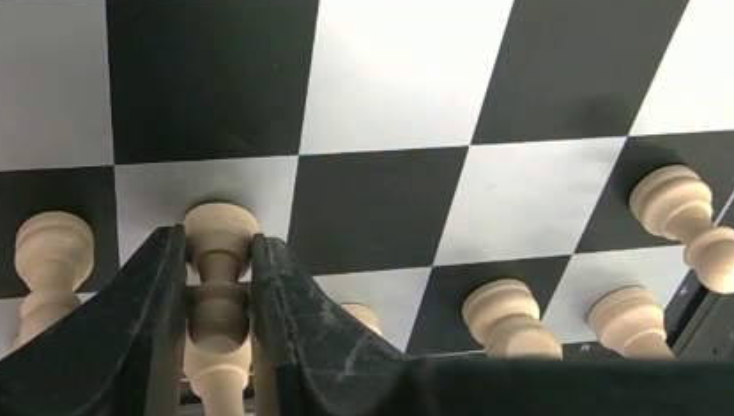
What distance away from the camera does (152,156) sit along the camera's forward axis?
14.0 cm

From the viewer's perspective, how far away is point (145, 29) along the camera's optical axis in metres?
0.122

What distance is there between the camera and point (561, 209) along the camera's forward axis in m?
0.183

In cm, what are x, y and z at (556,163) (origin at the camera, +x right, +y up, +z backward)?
(3.9, 1.0, -17.1)

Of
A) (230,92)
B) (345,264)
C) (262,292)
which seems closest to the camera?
(262,292)

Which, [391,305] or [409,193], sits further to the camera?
[391,305]

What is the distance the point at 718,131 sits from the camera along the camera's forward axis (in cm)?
17.9

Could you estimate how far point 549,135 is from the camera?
165mm

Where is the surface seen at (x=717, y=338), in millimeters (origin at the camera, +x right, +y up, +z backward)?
(113, -42, -280)

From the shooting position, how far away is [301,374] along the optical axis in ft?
0.259

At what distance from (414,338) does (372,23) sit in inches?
3.74

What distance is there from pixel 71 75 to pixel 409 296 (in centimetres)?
10.0

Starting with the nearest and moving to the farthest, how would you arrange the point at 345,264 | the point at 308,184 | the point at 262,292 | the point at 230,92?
the point at 262,292 → the point at 230,92 → the point at 308,184 → the point at 345,264

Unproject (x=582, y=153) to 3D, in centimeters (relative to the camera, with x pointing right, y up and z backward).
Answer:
(4.5, 1.2, -17.2)

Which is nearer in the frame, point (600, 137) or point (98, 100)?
point (98, 100)

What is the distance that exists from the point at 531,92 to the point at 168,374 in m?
0.088

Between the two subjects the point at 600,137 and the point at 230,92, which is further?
the point at 600,137

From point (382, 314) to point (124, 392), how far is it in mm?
123

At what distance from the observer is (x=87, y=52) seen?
0.121 metres

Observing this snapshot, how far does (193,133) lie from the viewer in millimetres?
139

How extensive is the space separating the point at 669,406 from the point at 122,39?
0.107 m

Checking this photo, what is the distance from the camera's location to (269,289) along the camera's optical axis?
108mm

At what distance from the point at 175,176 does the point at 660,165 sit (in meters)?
0.107
